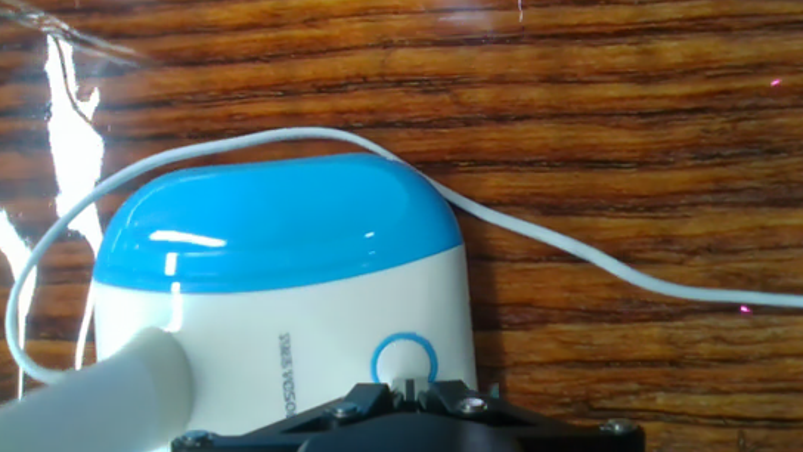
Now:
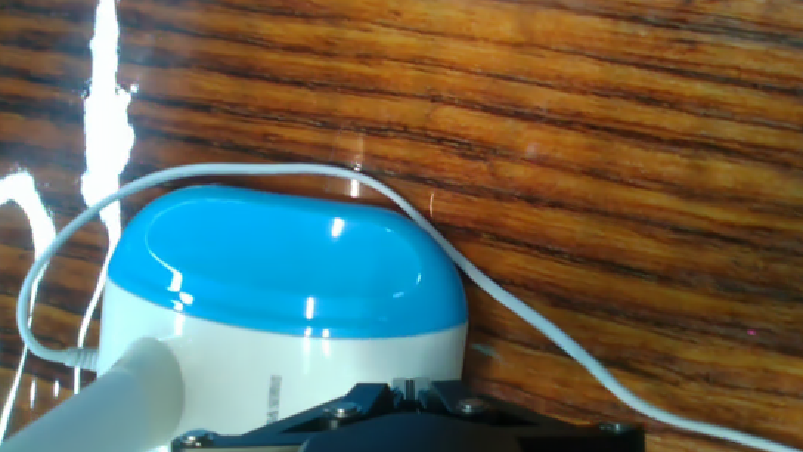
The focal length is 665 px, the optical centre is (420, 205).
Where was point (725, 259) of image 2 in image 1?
[694, 130]
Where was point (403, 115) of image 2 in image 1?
[360, 67]
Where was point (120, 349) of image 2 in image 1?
[120, 344]
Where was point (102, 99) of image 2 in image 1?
[64, 118]
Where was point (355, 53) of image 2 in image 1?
[301, 20]
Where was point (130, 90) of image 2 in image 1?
[91, 103]
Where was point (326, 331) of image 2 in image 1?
[325, 276]
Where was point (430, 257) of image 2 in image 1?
[413, 185]
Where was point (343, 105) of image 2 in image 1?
[300, 70]
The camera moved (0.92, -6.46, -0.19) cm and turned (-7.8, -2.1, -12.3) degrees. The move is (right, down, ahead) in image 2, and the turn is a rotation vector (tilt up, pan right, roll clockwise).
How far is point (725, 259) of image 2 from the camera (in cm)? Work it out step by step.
Same point in image 1: (694, 130)
Lens distortion: small
With the camera's turn undone = (694, 130) rotated by (7.8, 2.1, 12.3) degrees = (748, 101)
Disparity in y = 101 - 259 = -158 px
Pixels from centre = 101 - 205 = -104 px
Depth = (focal length · move down - pixels from centre · move ahead) / disparity = (665 · (-6.46) - (-104) · (-0.19)) / (-158) = (-4295.9 - 19.76) / (-158) = -4315.66 / (-158) = 27.3 cm
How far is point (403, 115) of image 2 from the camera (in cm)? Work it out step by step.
Same point in image 1: (360, 67)
Lens distortion: small
With the camera's turn undone = (360, 67) rotated by (7.8, 2.1, 12.3) degrees = (424, -37)
Disparity in y = -37 - 115 = -152 px
Pixels from centre = -37 - 205 = -242 px
Depth = (focal length · move down - pixels from centre · move ahead) / disparity = (665 · (-6.46) - (-242) · (-0.19)) / (-152) = (-4295.9 - 45.98) / (-152) = -4341.88 / (-152) = 28.6 cm
